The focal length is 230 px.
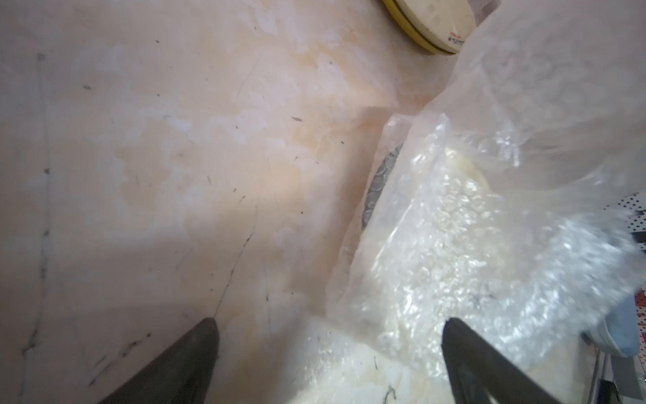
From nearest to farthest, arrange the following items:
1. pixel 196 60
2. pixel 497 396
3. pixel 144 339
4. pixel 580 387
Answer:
pixel 497 396, pixel 144 339, pixel 196 60, pixel 580 387

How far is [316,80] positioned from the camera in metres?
0.15

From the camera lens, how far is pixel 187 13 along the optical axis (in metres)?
0.12

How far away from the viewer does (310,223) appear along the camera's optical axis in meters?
0.13

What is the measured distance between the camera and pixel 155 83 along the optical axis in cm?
10.3

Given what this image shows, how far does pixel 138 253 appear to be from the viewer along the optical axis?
0.291 ft

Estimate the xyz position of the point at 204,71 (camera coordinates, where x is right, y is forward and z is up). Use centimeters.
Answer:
(-5.8, 11.5, 6.0)

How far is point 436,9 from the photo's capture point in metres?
0.23

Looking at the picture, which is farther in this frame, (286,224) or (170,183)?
(286,224)

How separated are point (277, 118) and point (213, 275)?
0.264ft

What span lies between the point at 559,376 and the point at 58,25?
0.43 metres

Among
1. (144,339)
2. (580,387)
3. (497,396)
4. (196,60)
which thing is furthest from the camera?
(580,387)

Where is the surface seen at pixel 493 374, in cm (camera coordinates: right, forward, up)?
(5.0, 6.7, -4.7)

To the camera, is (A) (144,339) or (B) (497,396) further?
(A) (144,339)

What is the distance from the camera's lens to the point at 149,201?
0.09 m

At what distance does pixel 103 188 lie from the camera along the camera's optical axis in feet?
0.29

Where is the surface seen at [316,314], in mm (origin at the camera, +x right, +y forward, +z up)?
(-3, 117, -53)

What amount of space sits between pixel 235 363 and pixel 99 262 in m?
0.06

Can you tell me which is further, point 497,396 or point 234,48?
point 234,48

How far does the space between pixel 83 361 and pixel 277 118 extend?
11.7 centimetres

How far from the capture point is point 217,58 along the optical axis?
0.12m

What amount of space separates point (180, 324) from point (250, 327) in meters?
0.03

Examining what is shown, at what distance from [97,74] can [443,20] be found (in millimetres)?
282
